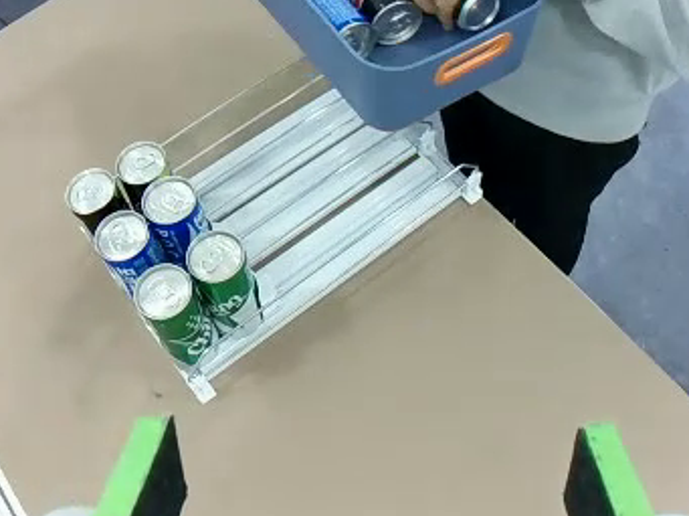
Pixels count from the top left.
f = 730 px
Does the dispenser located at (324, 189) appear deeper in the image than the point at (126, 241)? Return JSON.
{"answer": true}
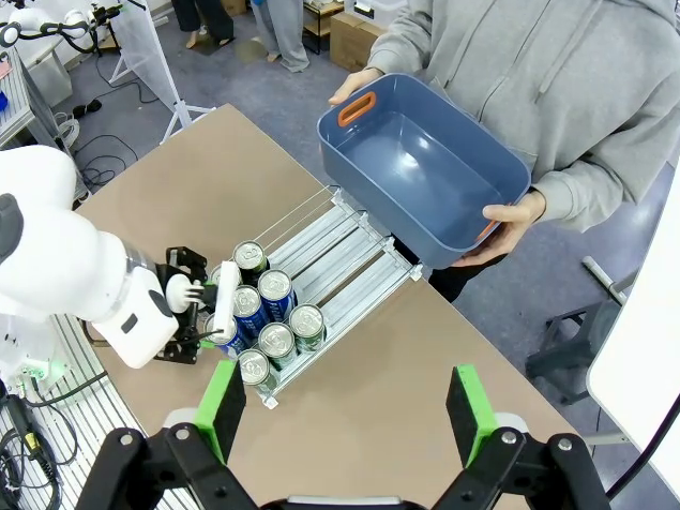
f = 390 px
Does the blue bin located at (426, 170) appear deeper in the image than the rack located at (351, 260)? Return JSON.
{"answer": false}
